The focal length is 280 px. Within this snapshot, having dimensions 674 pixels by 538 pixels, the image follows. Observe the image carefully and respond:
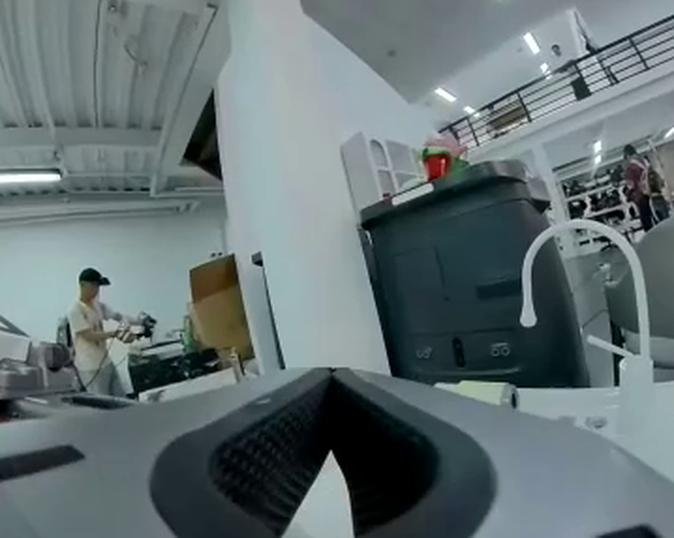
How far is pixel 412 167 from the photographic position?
2.521m

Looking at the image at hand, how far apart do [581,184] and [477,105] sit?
268.6cm

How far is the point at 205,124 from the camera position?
100.25 inches

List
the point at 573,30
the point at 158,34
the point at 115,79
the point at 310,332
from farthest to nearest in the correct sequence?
the point at 573,30 → the point at 115,79 → the point at 158,34 → the point at 310,332

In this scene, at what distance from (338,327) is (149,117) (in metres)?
2.948

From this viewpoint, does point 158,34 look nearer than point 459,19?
Yes

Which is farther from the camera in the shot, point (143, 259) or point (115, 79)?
point (143, 259)

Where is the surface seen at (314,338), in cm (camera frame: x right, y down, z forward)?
(-6.2, 19.3, 78.5)

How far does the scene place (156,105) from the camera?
7.178ft

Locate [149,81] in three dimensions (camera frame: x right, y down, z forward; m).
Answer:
(-1.628, -1.551, 1.845)

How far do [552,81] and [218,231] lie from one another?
21.405 feet

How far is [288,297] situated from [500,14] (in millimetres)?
5942

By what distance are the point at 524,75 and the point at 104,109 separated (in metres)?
6.675

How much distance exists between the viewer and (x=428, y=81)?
4.941 meters

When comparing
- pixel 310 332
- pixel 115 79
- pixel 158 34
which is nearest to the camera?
pixel 310 332

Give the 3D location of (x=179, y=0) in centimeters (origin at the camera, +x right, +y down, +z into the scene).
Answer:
(-93.0, -150.7, 107.7)

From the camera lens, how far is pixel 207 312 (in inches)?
69.98

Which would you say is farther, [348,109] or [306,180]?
[348,109]

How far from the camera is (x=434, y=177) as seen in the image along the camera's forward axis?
2.432ft

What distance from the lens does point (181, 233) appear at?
3.975 metres

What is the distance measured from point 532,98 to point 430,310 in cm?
595.2

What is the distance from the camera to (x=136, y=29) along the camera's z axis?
1.299 m

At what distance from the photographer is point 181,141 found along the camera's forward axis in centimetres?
254.5
